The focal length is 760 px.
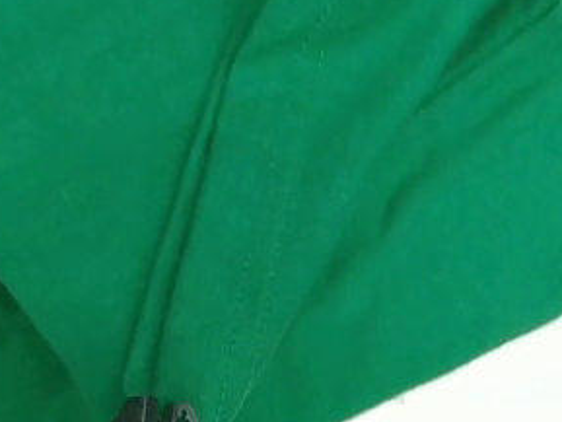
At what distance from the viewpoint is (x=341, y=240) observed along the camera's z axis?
22.7 centimetres

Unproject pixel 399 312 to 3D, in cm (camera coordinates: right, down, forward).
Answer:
(3.6, 3.2, 23.8)

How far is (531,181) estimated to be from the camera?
0.256 metres

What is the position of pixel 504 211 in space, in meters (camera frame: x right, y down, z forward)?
(0.071, 0.001, 0.252)

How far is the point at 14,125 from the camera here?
0.185 metres

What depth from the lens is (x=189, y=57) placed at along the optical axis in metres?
0.204

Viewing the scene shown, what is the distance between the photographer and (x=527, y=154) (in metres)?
0.254

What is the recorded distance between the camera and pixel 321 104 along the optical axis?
0.700ft

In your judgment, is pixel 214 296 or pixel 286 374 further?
pixel 286 374

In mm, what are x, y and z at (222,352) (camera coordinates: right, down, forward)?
(-16, 38, 200)

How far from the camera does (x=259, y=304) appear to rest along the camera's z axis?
0.207 metres

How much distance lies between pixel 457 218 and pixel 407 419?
0.218 ft

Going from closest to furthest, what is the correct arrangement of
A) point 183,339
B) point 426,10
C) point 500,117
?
point 183,339
point 426,10
point 500,117

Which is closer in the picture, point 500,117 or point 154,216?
point 154,216

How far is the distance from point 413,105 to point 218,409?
0.338 feet

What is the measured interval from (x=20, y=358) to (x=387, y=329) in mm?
112

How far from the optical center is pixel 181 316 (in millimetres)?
196

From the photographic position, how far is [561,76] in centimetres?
25.5

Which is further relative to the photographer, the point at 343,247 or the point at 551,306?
the point at 551,306

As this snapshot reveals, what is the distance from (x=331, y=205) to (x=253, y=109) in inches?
1.38

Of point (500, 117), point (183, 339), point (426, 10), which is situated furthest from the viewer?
point (500, 117)

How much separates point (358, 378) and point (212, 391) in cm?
5.5

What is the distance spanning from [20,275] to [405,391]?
0.426 feet
